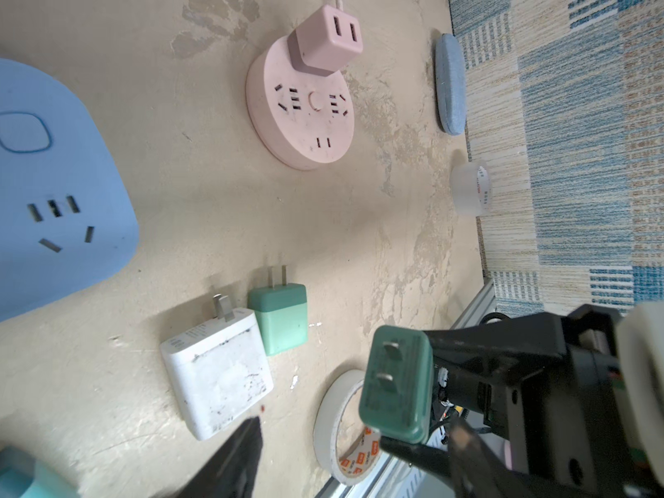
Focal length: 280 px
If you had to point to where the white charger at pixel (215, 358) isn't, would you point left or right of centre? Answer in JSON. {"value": "right"}
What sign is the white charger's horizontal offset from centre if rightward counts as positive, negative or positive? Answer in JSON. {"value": "negative"}
